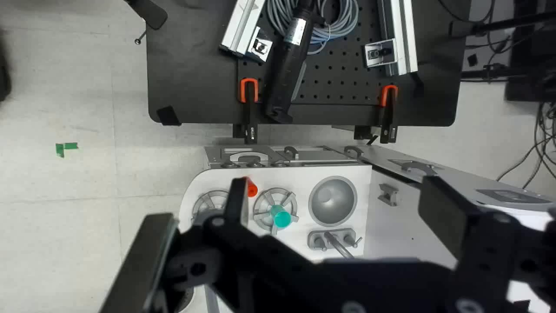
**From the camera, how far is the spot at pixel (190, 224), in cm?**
89.3

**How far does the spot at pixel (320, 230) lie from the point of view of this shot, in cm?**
98.4

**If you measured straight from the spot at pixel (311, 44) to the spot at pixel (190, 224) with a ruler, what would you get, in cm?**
59.2

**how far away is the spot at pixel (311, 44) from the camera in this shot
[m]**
0.568

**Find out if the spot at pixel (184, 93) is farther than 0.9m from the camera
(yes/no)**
No.

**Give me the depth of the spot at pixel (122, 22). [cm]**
116.5

